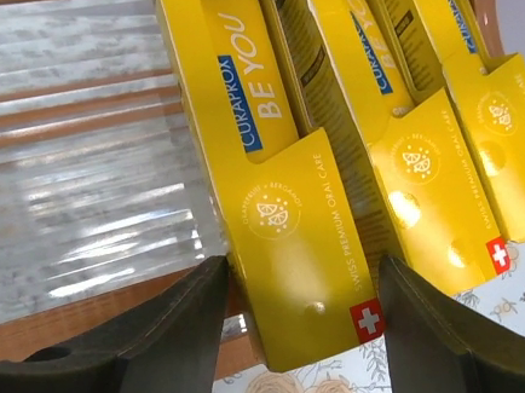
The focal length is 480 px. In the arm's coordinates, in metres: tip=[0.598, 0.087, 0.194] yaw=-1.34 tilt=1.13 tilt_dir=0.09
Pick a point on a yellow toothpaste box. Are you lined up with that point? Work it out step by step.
Yellow toothpaste box: pixel (270, 186)
Where the gripper would land if lowered vertically: (302, 265)
Error right in the picture ≈ -0.015 m
Error up in the picture ≈ 0.019 m
Picture right, in the arm's axes = (cos(yaw), sin(yaw)) = (cos(-1.34), sin(-1.34)) = (0.229, -0.973)
Picture up, in the arm's axes = (-sin(yaw), cos(yaw)) = (0.973, 0.229)
Move = error right × picture right + error up × picture up = -0.015 × (0.229, -0.973) + 0.019 × (0.973, 0.229) = (0.015, 0.019) m
Goal = tip + move = (0.598, 0.087) + (0.015, 0.019) = (0.613, 0.106) m
Distance to move = √(0.015² + 0.019²) = 0.024 m
Lined up (within 0.02 m)? 0.024 ≥ 0.02, so no
